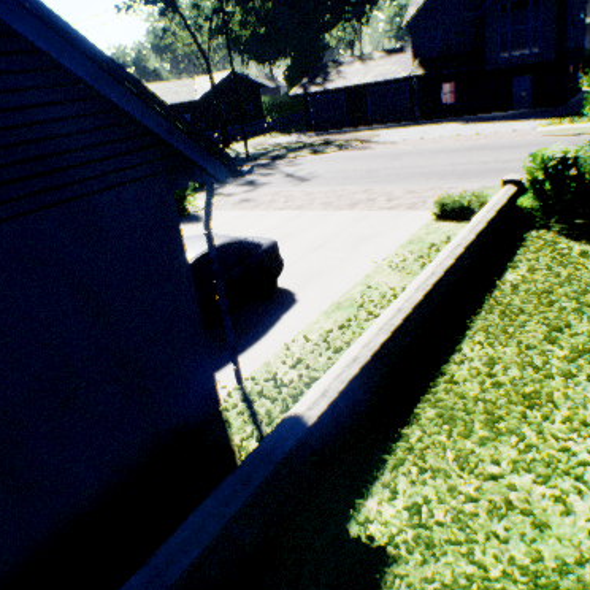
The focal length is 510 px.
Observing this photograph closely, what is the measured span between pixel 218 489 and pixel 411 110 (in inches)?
1580

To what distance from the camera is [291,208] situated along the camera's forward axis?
18.8 m

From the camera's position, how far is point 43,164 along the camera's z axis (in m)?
4.87

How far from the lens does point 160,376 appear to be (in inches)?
256

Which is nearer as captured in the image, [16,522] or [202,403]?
[16,522]

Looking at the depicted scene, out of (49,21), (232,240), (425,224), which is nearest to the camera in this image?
(49,21)

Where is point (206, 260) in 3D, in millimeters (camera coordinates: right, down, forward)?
(-1702, -659, 9581)

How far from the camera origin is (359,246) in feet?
44.4

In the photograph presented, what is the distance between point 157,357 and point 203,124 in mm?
48823

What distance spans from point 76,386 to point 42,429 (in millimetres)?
546

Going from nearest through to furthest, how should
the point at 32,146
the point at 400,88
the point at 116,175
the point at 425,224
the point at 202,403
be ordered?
the point at 32,146
the point at 116,175
the point at 202,403
the point at 425,224
the point at 400,88

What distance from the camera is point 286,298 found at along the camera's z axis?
1095 cm

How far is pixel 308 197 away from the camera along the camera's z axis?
19.9 meters

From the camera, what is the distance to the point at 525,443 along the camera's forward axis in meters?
6.01

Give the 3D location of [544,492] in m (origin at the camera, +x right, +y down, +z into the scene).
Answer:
(2.53, 2.00, 5.42)

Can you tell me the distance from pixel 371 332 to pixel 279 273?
450 cm

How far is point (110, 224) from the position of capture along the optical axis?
5.61m

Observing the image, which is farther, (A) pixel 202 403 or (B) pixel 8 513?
(A) pixel 202 403

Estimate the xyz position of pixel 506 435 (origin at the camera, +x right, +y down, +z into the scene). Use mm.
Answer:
(2446, 1627, 6146)

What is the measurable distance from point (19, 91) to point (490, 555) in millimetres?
6148

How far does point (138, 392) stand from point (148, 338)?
2.20 feet

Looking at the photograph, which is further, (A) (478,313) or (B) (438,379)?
(A) (478,313)

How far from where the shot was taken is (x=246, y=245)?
1047 centimetres
